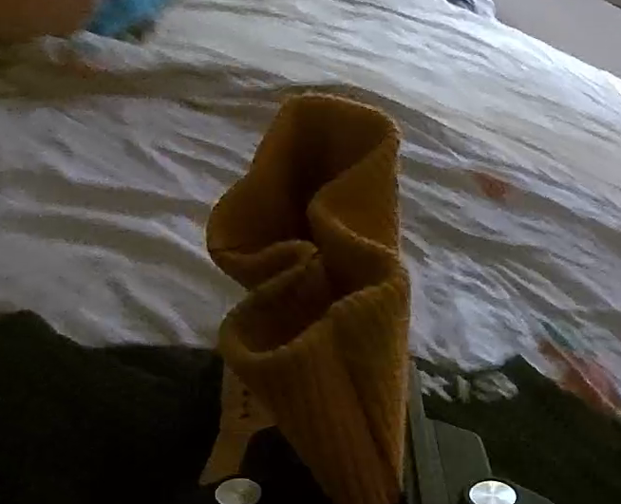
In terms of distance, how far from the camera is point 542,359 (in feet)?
1.392

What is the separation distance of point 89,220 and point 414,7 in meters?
1.175

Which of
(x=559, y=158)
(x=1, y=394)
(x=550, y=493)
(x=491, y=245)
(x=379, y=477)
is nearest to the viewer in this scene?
(x=379, y=477)

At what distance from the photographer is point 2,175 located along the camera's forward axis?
0.395 metres

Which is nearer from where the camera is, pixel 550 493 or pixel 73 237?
pixel 550 493

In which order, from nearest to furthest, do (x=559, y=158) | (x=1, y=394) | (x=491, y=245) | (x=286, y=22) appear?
(x=1, y=394) → (x=491, y=245) → (x=559, y=158) → (x=286, y=22)

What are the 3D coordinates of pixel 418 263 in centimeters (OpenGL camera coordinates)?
(8.9, -0.9, -48.0)

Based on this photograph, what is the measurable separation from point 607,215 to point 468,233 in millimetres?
239

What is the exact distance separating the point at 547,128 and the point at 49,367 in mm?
853

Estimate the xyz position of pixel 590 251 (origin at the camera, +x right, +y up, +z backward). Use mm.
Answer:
(292, 0, -565)

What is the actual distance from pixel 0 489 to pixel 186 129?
0.367 m

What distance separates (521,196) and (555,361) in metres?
0.224

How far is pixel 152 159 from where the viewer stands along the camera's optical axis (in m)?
0.469

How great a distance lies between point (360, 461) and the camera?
0.075m

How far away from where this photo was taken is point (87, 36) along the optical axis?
1.692 ft

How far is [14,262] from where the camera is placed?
1.115 feet

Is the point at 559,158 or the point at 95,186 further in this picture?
the point at 559,158

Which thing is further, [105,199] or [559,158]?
[559,158]

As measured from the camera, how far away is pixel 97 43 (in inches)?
20.37

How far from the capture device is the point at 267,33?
2.748ft

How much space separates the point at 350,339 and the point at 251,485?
0.027 meters

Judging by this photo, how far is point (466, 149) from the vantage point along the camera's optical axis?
66.8cm

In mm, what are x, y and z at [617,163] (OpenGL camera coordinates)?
(507, 147, -871)
